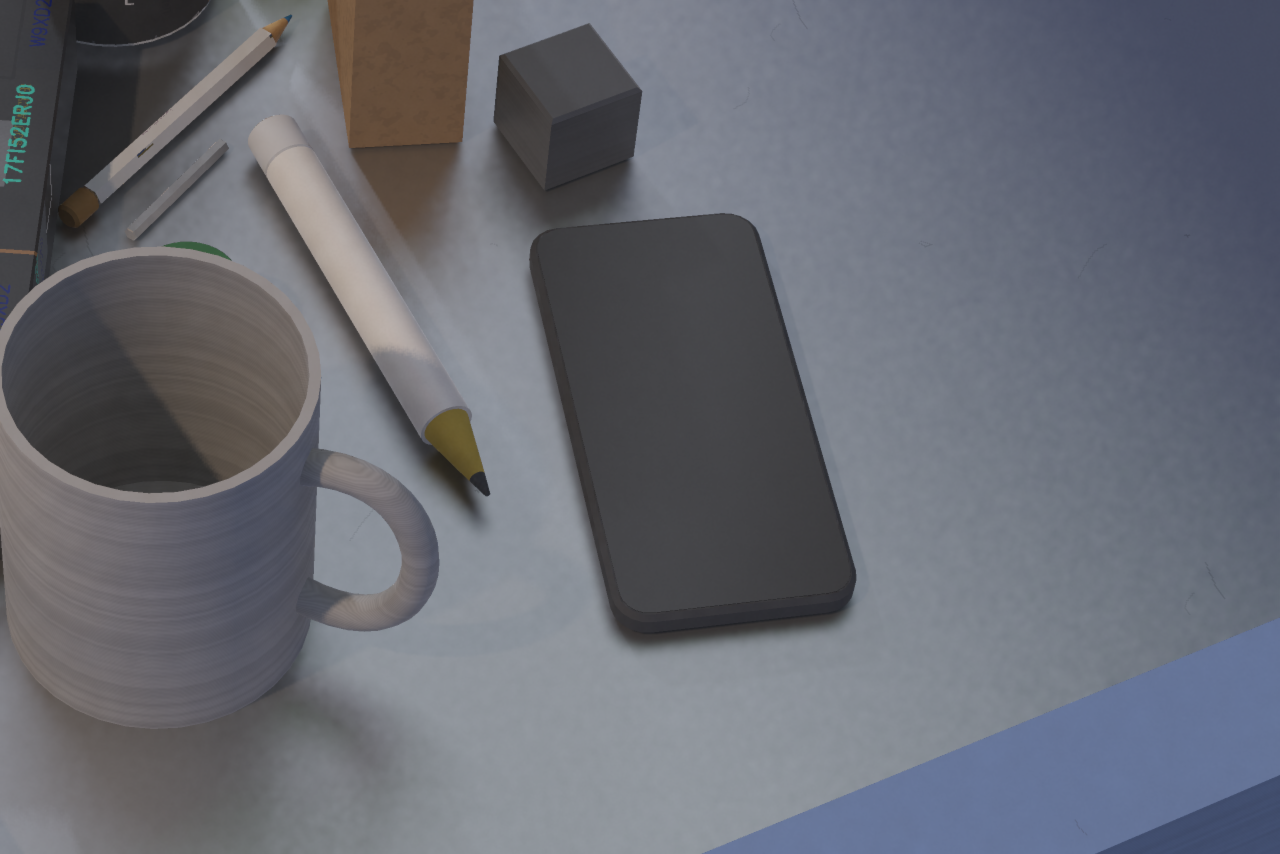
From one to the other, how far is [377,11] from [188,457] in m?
0.15

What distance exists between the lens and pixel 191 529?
3.011ft

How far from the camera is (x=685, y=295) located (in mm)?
1085

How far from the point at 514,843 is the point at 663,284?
194 mm

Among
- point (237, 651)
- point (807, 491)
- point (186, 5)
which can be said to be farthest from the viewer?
point (186, 5)

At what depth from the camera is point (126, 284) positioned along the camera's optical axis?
96.2cm

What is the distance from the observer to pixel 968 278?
1.11 metres

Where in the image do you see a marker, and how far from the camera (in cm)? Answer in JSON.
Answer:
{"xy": [368, 294], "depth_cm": 106.5}

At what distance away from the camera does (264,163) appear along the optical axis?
3.608ft

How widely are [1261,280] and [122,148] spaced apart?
34.8cm

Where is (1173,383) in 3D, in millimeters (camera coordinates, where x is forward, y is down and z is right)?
(1093, -13, 158)

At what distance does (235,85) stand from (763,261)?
17.4 centimetres

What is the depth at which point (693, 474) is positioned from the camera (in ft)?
3.43

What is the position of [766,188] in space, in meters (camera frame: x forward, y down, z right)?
(1.126, -0.073, 0.039)

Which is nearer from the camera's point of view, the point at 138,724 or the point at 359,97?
the point at 138,724

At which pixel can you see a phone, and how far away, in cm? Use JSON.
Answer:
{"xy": [689, 424], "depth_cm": 105.6}

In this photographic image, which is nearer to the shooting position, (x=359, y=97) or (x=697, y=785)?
(x=697, y=785)

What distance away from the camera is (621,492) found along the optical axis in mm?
1038

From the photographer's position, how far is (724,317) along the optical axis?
1082 millimetres
